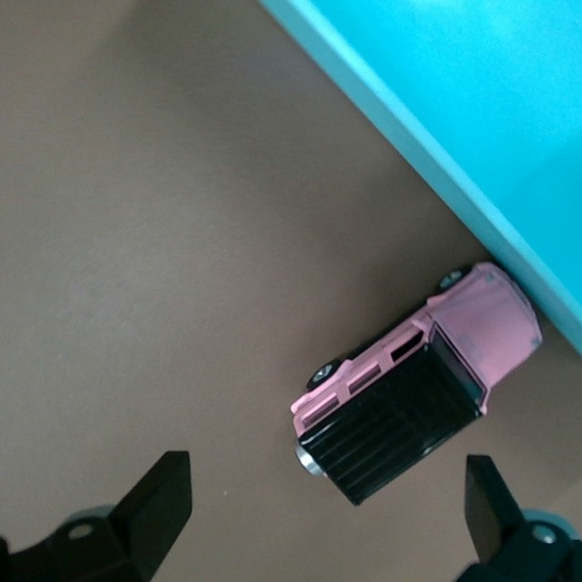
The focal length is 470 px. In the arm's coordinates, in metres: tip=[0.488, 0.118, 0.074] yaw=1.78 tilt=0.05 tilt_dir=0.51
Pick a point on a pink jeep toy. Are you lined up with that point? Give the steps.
Pink jeep toy: at (386, 403)
Spot straight below the gripper: (335, 425)
Error right in the image ≈ 0.021 m
Error up in the image ≈ 0.010 m
Image right, in the arm's axes = (cos(yaw), sin(yaw)) = (cos(1.78), sin(1.78)) = (-0.208, 0.978)
Image up, in the arm's axes = (-sin(yaw), cos(yaw)) = (-0.978, -0.208)
Move = error right × image right + error up × image up = 0.021 × (-0.208, 0.978) + 0.010 × (-0.978, -0.208) = (-0.014, 0.018) m
Goal = tip + move = (0.488, 0.118) + (-0.014, 0.018) = (0.474, 0.136) m
Distance to move = √((-0.014)² + 0.018²) = 0.023 m
Lined up (within 0.02 m)? 0.023 ≥ 0.02, so no
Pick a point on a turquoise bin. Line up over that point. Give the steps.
Turquoise bin: at (576, 127)
Spot straight below the gripper: (335, 425)
Error right in the image ≈ 0.117 m
Error up in the image ≈ 0.126 m
Image right, in the arm's axes = (cos(yaw), sin(yaw)) = (cos(1.78), sin(1.78)) = (-0.208, 0.978)
Image up, in the arm's axes = (-sin(yaw), cos(yaw)) = (-0.978, -0.208)
Move = error right × image right + error up × image up = 0.117 × (-0.208, 0.978) + 0.126 × (-0.978, -0.208) = (-0.148, 0.088) m
Goal = tip + move = (0.488, 0.118) + (-0.148, 0.088) = (0.340, 0.206) m
Distance to move = √((-0.148)² + 0.088²) = 0.172 m
Lined up to begin with (within 0.02 m)? 0.172 ≥ 0.02, so no
